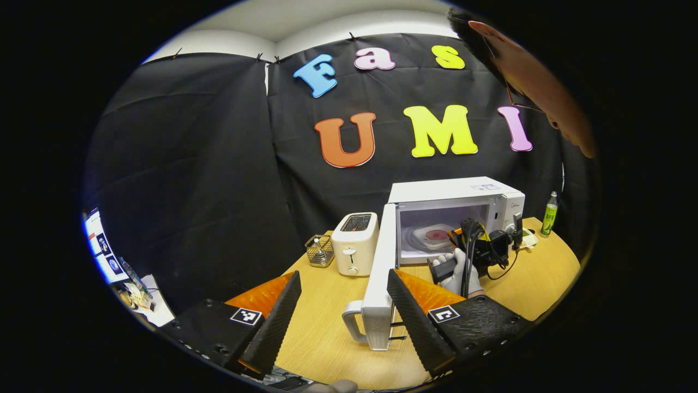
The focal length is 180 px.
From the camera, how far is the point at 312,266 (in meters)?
0.569

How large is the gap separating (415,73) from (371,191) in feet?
2.563

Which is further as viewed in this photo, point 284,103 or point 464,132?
point 284,103

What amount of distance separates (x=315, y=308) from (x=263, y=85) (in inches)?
46.70

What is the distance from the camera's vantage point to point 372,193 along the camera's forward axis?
32.77 inches

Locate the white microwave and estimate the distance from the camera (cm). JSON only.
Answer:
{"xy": [457, 192], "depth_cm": 42.2}

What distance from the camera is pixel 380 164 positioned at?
0.801m

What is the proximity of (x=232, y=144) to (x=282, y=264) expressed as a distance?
29.32 inches

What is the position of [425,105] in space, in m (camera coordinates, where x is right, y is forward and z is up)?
(0.384, 0.684, 0.525)

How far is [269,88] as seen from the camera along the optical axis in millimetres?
788

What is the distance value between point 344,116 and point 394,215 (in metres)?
0.679

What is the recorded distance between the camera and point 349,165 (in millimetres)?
831

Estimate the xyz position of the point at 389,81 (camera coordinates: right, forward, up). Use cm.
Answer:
(21.7, 69.5, 69.1)

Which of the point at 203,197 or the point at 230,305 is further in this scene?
the point at 203,197

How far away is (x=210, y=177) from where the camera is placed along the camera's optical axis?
561 millimetres

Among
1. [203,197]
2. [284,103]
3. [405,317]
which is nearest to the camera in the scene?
[405,317]

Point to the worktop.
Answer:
(327, 333)

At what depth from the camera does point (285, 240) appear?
2.894 ft

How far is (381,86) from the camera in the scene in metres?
0.713
